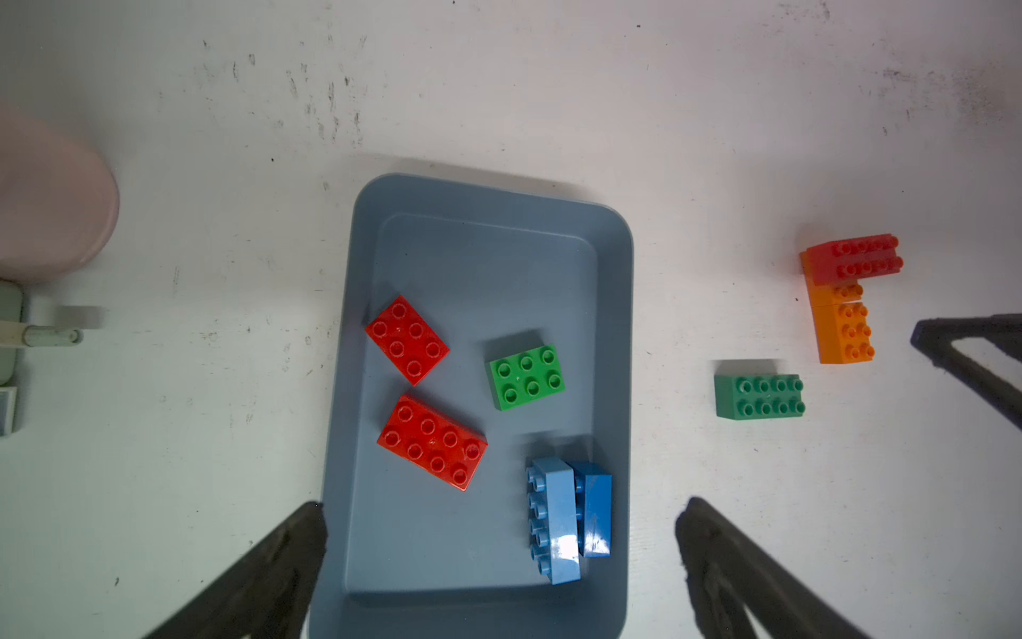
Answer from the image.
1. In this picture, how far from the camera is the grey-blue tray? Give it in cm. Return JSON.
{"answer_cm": 26.8}
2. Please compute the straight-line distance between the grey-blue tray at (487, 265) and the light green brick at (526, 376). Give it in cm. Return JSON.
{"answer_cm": 8.2}
